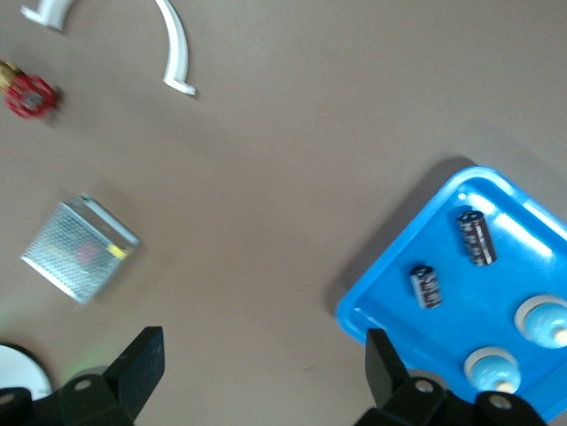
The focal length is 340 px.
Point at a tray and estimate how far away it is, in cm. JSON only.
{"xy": [461, 306], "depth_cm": 45.3}
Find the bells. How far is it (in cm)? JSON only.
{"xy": [493, 368], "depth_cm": 44.0}
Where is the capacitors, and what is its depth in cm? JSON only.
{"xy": [426, 287], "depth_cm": 41.9}
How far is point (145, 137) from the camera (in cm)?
42.9
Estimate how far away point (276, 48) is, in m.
0.385
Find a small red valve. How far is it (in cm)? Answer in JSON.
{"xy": [28, 93], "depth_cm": 39.0}
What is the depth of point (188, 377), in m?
0.532
